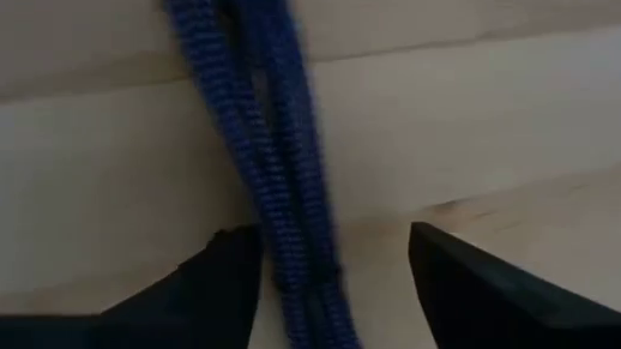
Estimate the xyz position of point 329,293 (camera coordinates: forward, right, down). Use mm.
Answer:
(102, 5, 31)

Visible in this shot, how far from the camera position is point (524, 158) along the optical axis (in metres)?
0.128

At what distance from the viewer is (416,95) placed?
113 millimetres

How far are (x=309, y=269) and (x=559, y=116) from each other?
0.097m

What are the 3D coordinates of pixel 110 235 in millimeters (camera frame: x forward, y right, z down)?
(101, -52, 16)

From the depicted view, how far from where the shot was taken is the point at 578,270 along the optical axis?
0.146 m

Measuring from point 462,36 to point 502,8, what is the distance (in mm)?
15

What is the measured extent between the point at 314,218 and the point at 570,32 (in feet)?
0.330

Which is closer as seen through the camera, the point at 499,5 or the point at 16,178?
the point at 16,178

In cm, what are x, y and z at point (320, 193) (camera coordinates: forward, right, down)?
(9.6, 0.2, 0.5)

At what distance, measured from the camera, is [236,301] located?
0.259 ft

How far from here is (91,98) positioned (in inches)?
3.62

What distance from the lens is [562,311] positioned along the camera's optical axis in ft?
0.199

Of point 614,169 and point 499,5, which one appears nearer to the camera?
point 499,5

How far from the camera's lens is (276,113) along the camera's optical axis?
0.295 ft

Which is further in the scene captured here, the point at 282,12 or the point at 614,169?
the point at 614,169

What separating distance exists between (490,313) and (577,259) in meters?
0.102

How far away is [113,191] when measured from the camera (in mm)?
98

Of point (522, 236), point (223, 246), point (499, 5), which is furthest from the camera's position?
point (522, 236)

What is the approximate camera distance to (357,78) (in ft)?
0.353

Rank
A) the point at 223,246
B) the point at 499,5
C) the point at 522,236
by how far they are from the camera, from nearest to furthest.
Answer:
the point at 223,246 → the point at 499,5 → the point at 522,236

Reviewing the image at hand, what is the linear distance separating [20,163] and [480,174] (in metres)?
0.128

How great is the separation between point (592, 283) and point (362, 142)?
11.3cm
